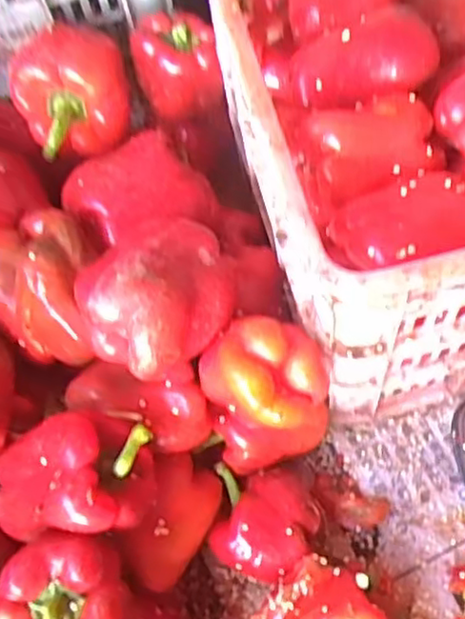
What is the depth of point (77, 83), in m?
0.56
